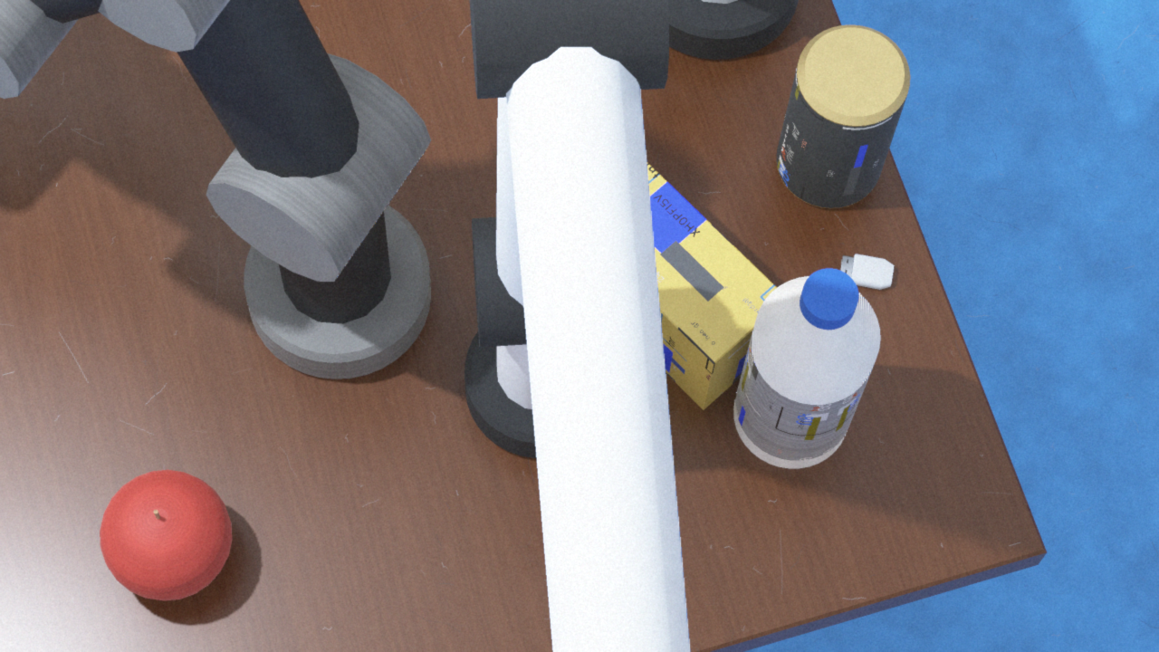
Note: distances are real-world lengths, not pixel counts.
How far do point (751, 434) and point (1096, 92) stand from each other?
941 millimetres

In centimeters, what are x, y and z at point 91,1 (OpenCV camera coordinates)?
(-22.9, -15.2, 113.2)

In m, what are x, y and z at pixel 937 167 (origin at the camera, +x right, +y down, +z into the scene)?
(0.326, -0.144, 2.197)

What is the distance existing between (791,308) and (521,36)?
1.365 ft

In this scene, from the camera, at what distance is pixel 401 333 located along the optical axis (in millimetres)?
1423

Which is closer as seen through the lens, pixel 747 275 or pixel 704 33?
pixel 747 275

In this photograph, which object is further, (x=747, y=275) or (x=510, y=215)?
(x=747, y=275)

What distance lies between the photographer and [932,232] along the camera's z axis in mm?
2173

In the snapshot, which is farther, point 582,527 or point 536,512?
point 536,512

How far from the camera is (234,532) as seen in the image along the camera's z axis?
1408mm

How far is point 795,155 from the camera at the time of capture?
1455 millimetres

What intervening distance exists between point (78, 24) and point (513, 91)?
0.669 metres

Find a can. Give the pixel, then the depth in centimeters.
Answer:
(841, 115), 138.6 centimeters

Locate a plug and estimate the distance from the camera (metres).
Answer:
[868, 271], 1.475 metres

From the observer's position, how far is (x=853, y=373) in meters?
1.311

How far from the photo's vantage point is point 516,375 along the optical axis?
4.477 ft

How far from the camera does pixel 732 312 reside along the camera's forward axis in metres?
1.385

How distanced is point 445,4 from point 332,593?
0.393 metres

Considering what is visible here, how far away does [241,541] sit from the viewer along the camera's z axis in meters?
1.407
